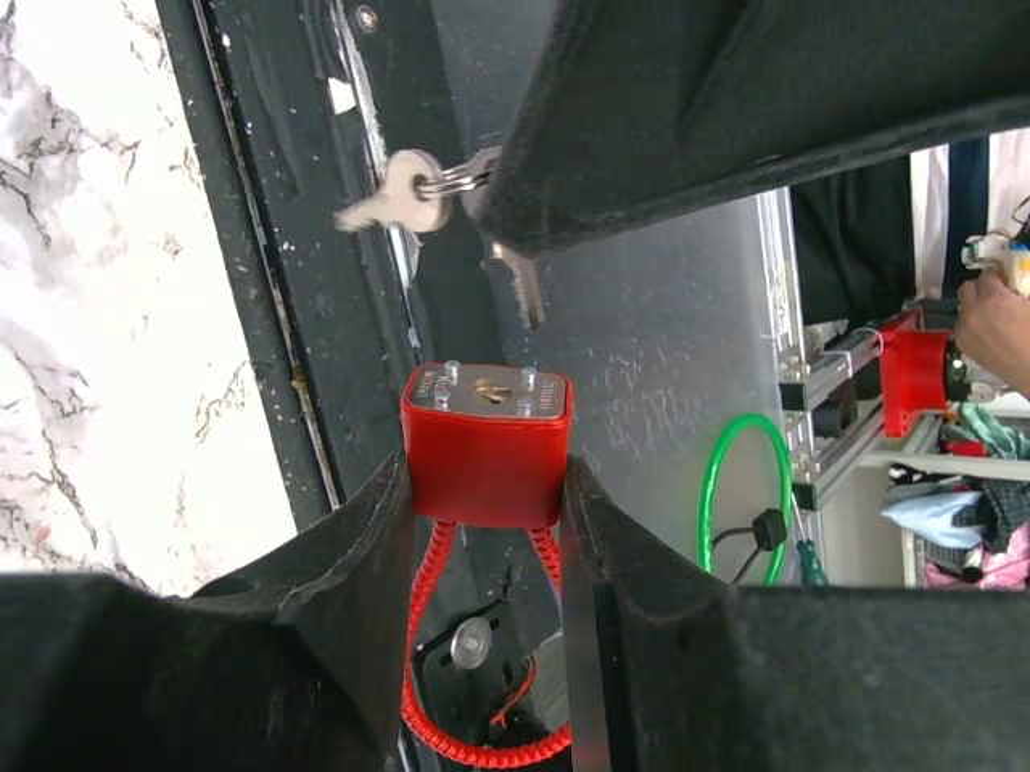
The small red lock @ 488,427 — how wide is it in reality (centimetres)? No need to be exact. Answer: 3
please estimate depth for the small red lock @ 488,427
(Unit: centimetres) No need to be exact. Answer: 12
